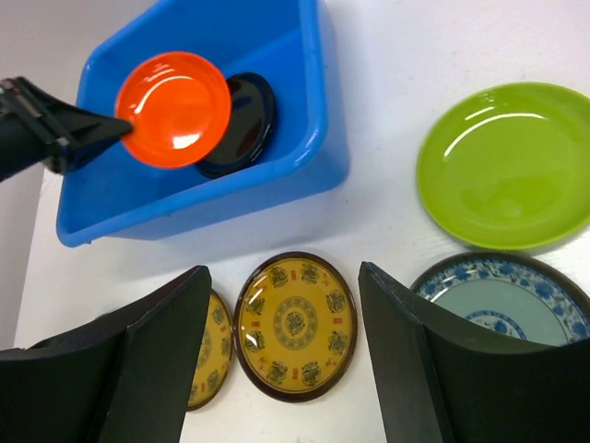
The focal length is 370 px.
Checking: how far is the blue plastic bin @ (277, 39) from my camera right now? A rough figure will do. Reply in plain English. 51 centimetres, roughly.
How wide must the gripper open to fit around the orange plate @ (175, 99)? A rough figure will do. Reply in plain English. Something like 13 centimetres.
